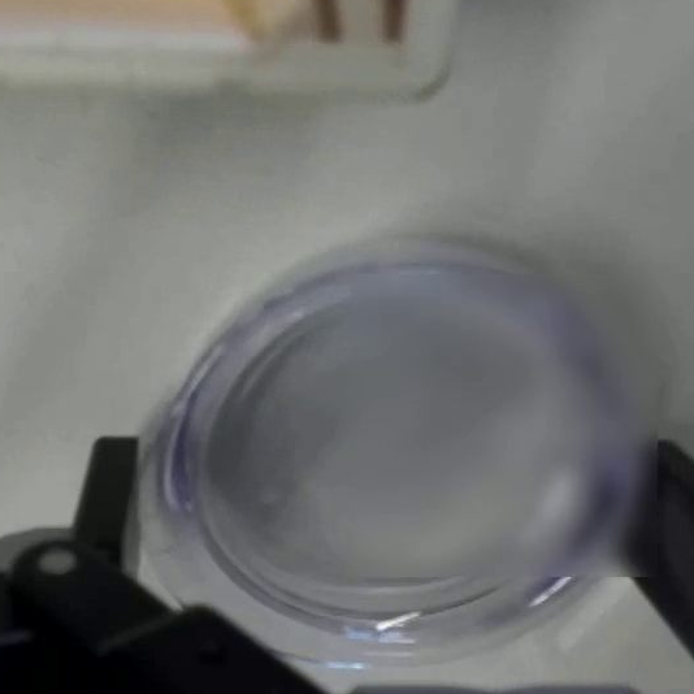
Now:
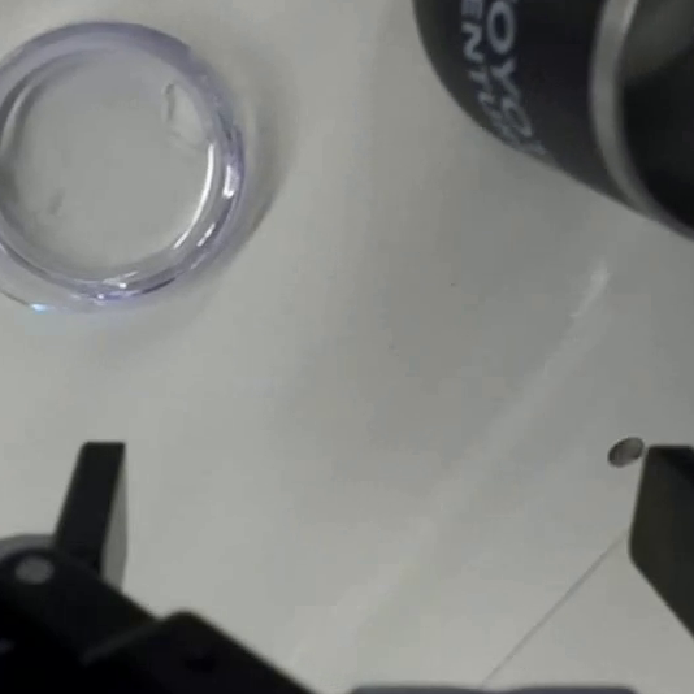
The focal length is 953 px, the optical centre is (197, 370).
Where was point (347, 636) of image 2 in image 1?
out of view
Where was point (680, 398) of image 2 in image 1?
out of view
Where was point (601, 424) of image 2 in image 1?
out of view
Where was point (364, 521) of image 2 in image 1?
out of view
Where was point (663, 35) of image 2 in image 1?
out of view
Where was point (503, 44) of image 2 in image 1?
out of view
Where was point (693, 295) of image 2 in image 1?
out of view
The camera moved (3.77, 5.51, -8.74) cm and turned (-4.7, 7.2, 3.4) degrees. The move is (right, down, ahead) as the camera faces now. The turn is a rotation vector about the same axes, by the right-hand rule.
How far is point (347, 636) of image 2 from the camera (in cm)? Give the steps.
Same point in image 1: out of view, so can't triangulate
Estimated depth ≈ 38.2 cm
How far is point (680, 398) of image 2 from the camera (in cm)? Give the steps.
Same point in image 1: out of view, so can't triangulate
Estimated depth ≈ 34.4 cm
